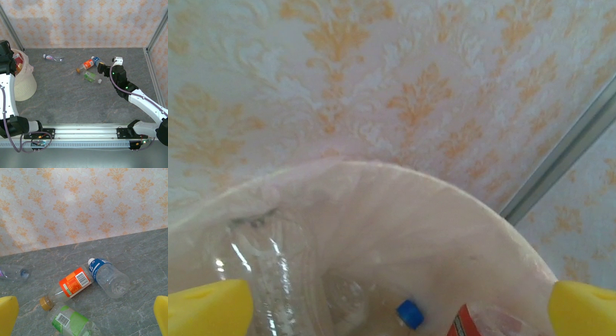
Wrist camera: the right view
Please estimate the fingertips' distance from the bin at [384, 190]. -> 0.156 meters.
